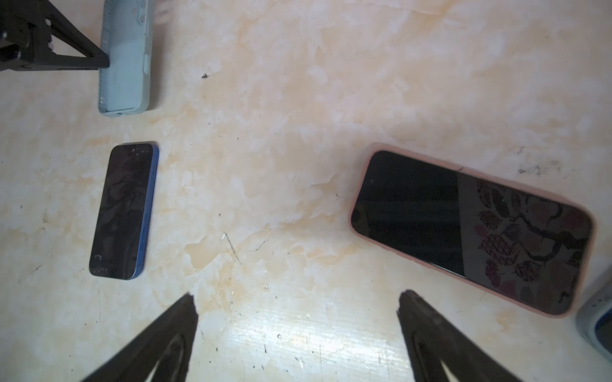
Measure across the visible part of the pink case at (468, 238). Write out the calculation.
True size ~ 7.0 cm
Endpoints: (456, 275), (488, 180)
Size in the image = sqrt((488 - 456)**2 + (275 - 180)**2) = 100 px
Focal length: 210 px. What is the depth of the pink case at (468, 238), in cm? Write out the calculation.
Distance from the camera = focal length * true size / size in the image = 210 * 7.0 / 100 = 14.7 cm
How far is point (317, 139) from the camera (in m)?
0.21
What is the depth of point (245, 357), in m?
0.20
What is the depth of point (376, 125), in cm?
19.6
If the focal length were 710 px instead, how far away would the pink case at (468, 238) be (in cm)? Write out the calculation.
Distance from the camera = focal length * true size / size in the image = 710 * 7.0 / 100 = 49.7 cm
